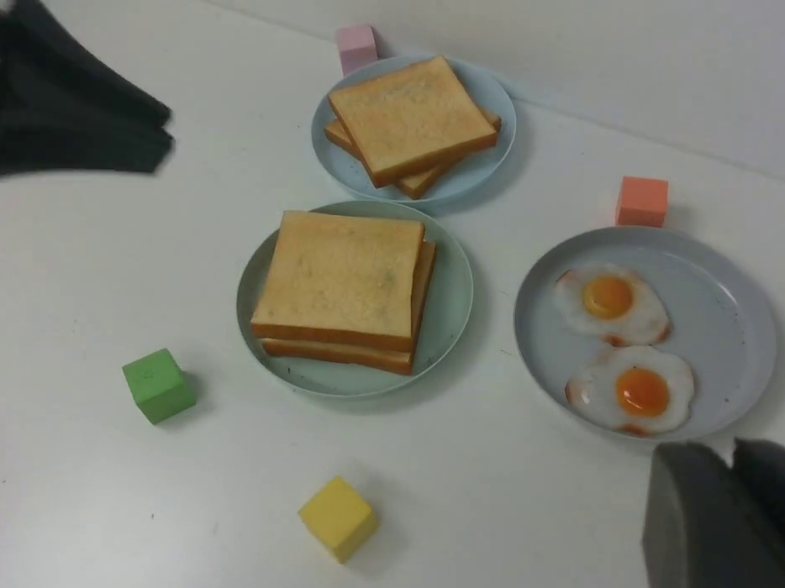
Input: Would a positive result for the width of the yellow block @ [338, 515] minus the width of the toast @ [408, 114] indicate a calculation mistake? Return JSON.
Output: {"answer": "yes"}
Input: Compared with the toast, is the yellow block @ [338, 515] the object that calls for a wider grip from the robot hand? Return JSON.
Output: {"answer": "no"}
